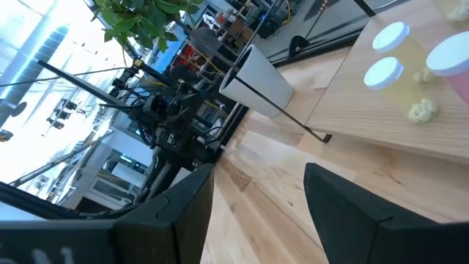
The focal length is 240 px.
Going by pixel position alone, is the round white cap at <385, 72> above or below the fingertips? Above
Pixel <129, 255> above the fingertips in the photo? No
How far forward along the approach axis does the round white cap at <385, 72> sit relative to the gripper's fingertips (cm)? 9.0 cm
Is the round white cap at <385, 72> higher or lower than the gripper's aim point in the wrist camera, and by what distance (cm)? Up 3.7 cm
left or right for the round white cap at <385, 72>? Right
